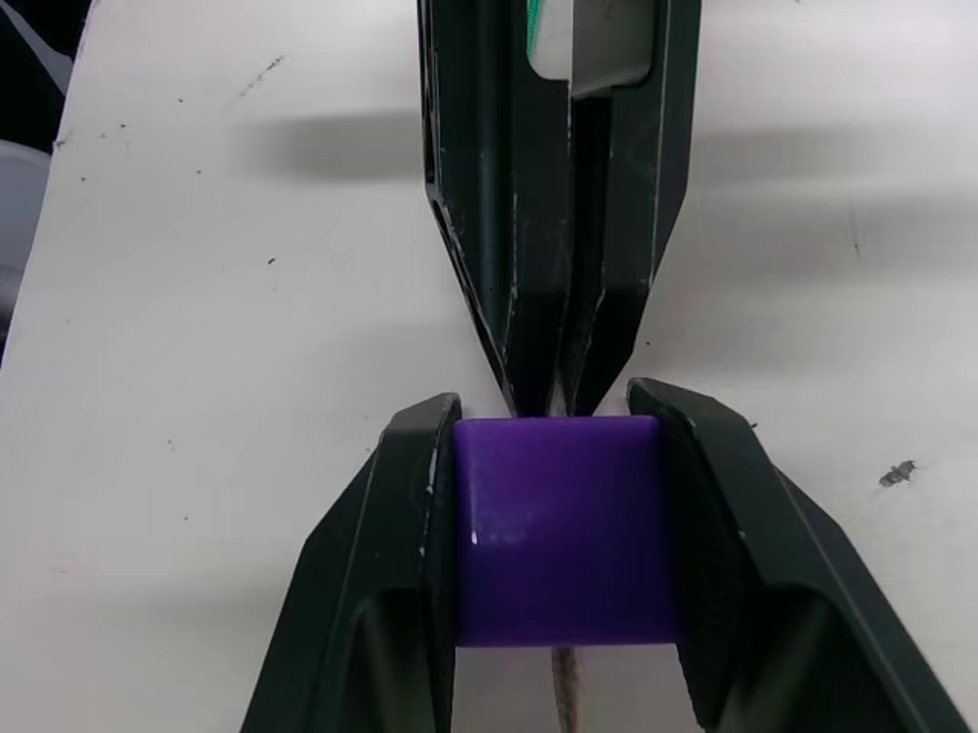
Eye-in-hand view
Q1. What's the purple block at pixel (x=561, y=533)'s width?
A1. 1.0in

Q2. What's the range from the camera to the purple block at pixel (x=561, y=533)?
A2. 3.0in

